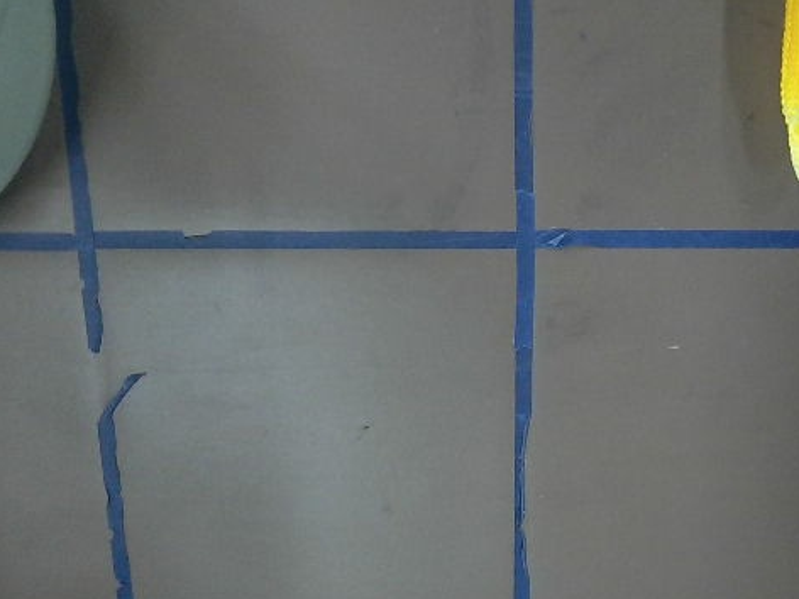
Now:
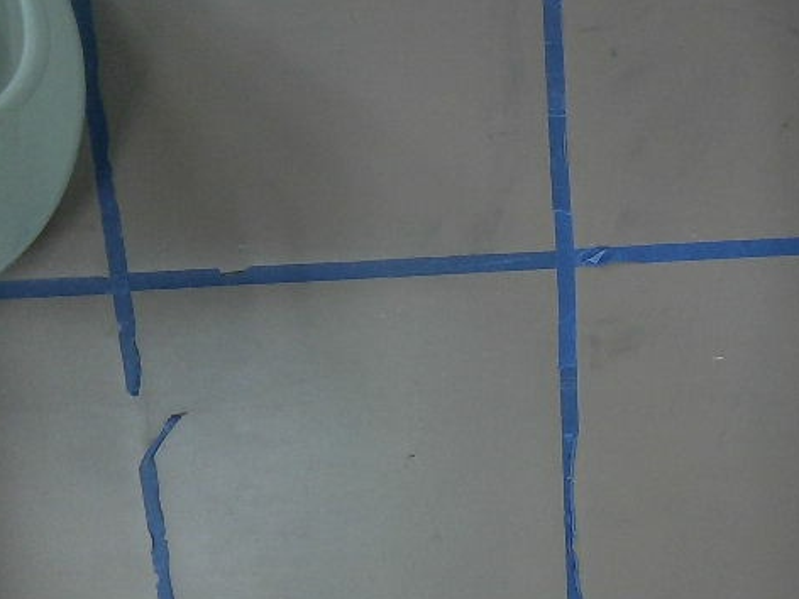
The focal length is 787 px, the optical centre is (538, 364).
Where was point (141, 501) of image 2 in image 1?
[98, 457]
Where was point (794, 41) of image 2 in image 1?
[763, 33]
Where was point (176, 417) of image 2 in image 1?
[136, 376]
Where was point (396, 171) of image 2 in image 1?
[361, 144]
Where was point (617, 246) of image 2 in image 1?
[577, 229]
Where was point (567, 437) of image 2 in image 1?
[521, 417]
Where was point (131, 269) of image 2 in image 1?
[96, 227]
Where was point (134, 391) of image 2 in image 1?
[95, 349]
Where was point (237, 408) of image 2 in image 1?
[196, 371]
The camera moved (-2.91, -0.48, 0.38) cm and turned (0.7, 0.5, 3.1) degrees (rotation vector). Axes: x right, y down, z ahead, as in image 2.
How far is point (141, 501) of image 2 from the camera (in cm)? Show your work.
Same point in image 1: (98, 457)
Lens distortion: small
With the camera's turn undone = (98, 457) rotated by (-0.7, -0.5, -3.1) degrees = (94, 491)
Disparity in x = 94 - 141 = -47 px
Pixels from centre = 94 - 538 = -444 px
Depth = (focal length × move right - pixels from centre × move ahead) / disparity = (787 × (-2.91) - (-444) × 0.38) / (-47) = (-2290.17 - (-168.72)) / (-47) = -2121.45 / (-47) = 45.1 cm
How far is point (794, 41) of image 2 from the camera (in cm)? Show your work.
Same point in image 1: (763, 33)
Lens distortion: small
With the camera's turn undone = (763, 33) rotated by (-0.7, -0.5, -3.1) degrees = (737, 34)
Disparity in x = 737 - 794 = -57 px
Pixels from centre = 737 - 538 = 199 px
Depth = (focal length × move right - pixels from centre × move ahead) / disparity = (787 × (-2.91) - 199 × 0.38) / (-57) = (-2290.17 - 75.62) / (-57) = -2365.79 / (-57) = 41.5 cm
